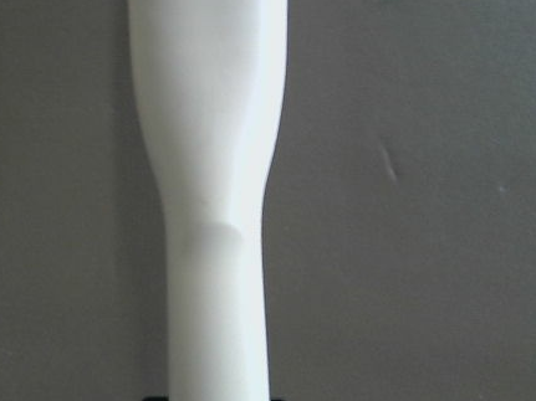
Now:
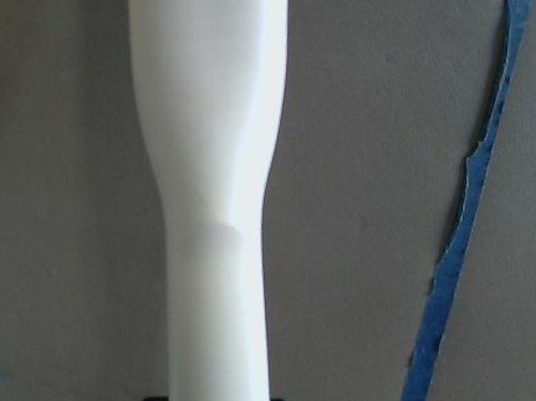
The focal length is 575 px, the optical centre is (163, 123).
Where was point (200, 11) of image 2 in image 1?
moved
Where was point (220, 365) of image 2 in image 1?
moved
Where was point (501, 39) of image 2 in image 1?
hidden
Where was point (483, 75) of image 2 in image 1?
hidden
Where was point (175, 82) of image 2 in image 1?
moved
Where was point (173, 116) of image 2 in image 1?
moved
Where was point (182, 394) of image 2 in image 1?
moved
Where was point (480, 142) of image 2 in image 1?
hidden
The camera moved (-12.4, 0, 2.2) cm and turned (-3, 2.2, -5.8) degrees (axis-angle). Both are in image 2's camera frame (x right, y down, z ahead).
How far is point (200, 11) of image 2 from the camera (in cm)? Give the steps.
Same point in image 1: it moved, so can't triangulate
Depth ≈ 12.7 cm
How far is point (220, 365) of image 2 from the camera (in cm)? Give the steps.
Same point in image 1: it moved, so can't triangulate
Depth ≈ 11.7 cm
